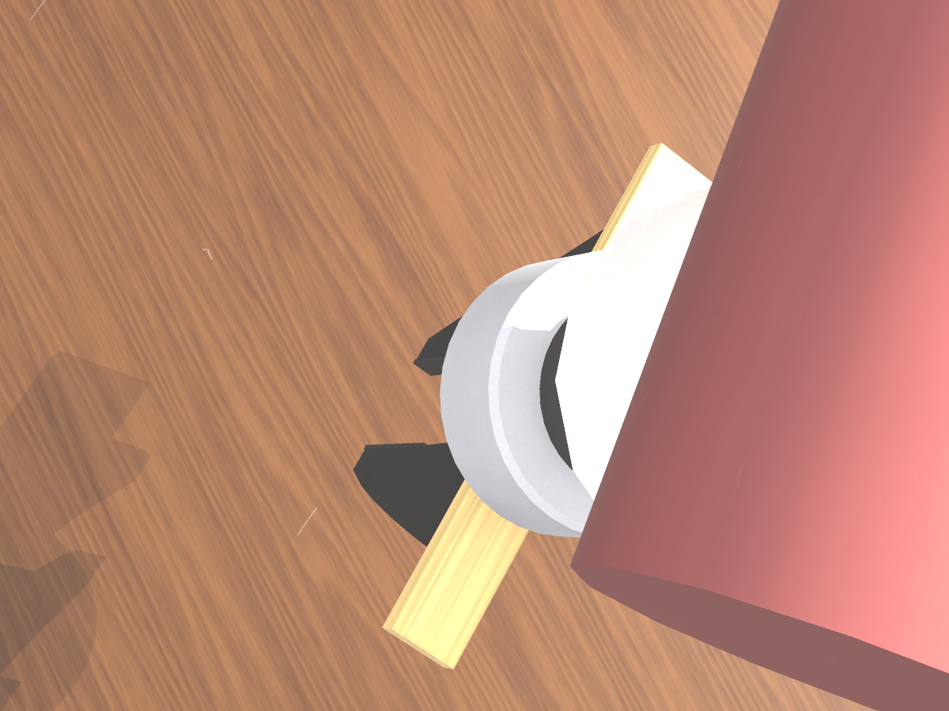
From the camera, how far is the spot at (432, 361)?
21.5 inches

Can you estimate how far the spot at (746, 5) is from the spot at (748, 468)?
15.1 inches

closer to camera: the spot at (935, 408) or the spot at (371, 454)?
the spot at (935, 408)

